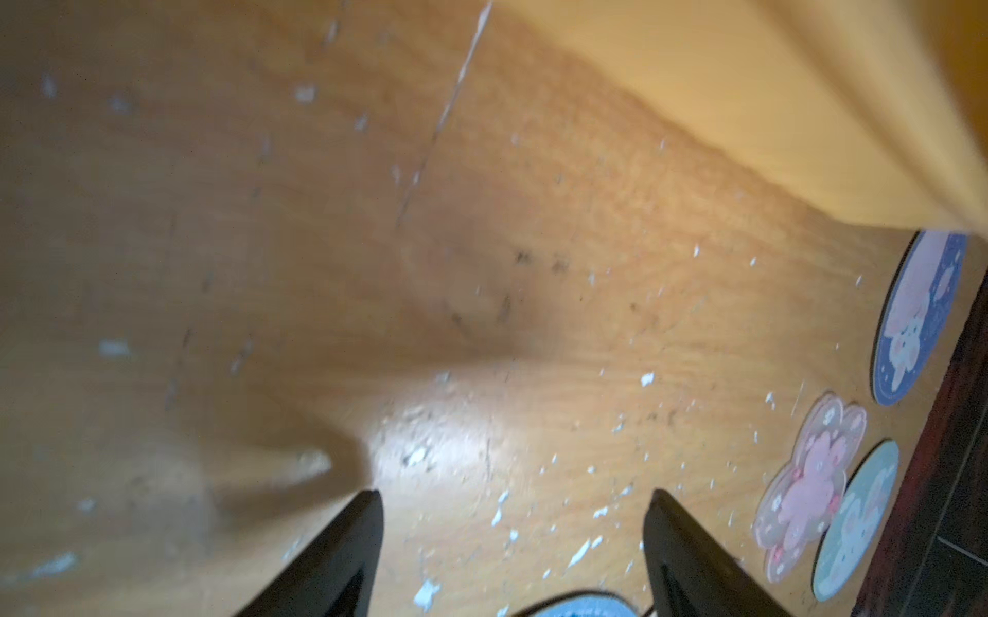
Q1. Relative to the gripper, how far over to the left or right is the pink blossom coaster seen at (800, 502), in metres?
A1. The horizontal offset in the image from the tool tip to the pink blossom coaster seen at (800, 502) is 0.246 m to the right.

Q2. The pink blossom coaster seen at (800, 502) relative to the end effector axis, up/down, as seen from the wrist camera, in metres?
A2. In the wrist camera image, the vertical offset of the pink blossom coaster seen at (800, 502) from the gripper's pointing line is 0.170 m down.

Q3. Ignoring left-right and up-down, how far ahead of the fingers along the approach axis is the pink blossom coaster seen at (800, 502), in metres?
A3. The forward distance from the fingertips along the approach axis to the pink blossom coaster seen at (800, 502) is 0.120 m.

